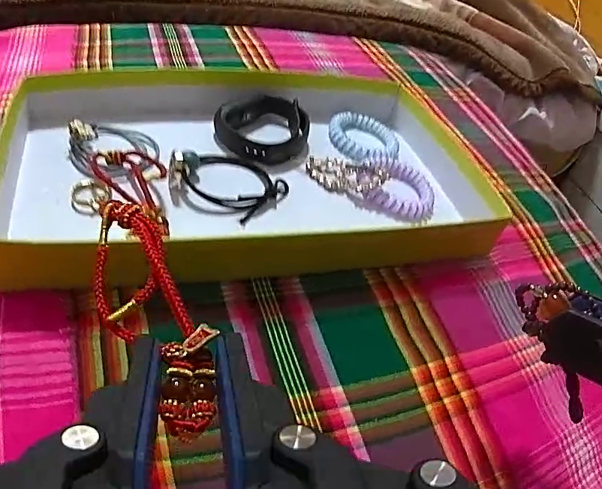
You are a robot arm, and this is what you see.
Operator: the surface at <428, 339> further than 29 centimetres from cam
Yes or no?
Robot: no
Operator: Is the surface at <233, 168> set back farther from the camera than the surface at <543, 73>? Yes or no?
Robot: no
Operator: I need to know which is nearer the camera, the surface at <5, 454> or the surface at <18, 358>.
Robot: the surface at <5, 454>
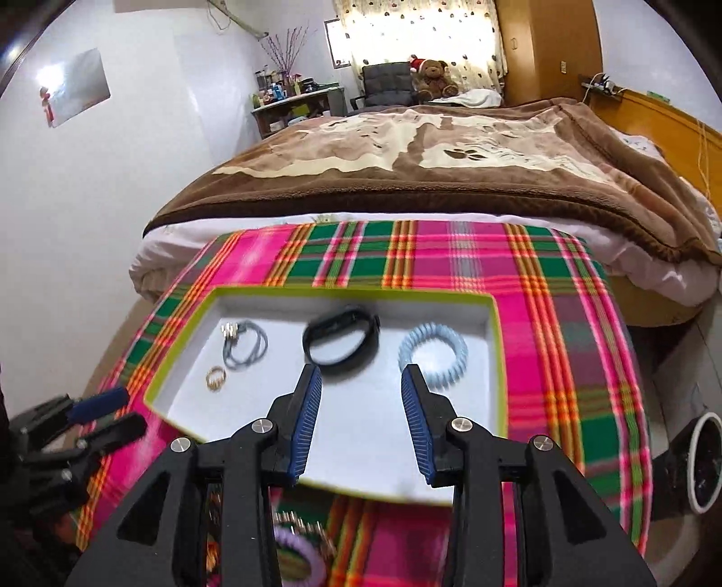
Operator: the surface at <566, 205> further than 80 centimetres from cam
Yes or no?
Robot: no
Operator: Is the surface at <133, 336> set back farther from the camera than the surface at <144, 259>? Yes or no?
Robot: no
Operator: I need to know which is nearer the camera, the surface at <567, 270> or the surface at <194, 160>.
Robot: the surface at <567, 270>
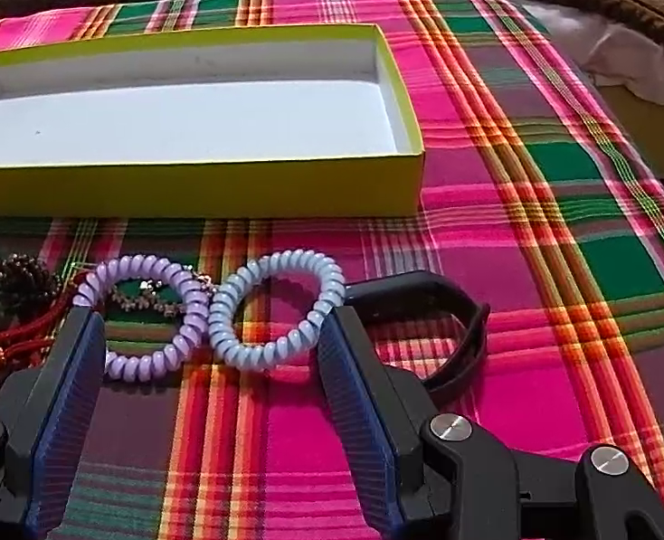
Operator: the surface at <183, 312> further than 10 centimetres from cam
Yes or no?
Robot: yes
Operator: Is the surface at <507, 262> set back farther from the camera than the surface at <274, 5>? Yes or no?
Robot: no
Operator: I need to know which is nearer the camera, the surface at <615, 236> or the surface at <233, 102>.
Robot: the surface at <615, 236>
